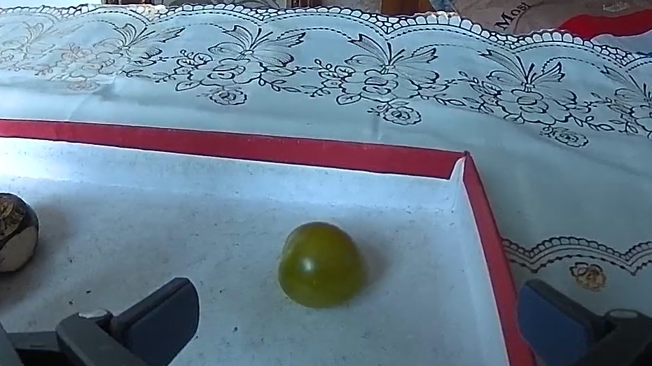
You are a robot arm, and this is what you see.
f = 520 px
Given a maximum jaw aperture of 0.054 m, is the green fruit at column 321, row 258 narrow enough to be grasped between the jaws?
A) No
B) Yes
B
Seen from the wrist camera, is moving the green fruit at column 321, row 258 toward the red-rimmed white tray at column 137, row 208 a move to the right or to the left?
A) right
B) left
B
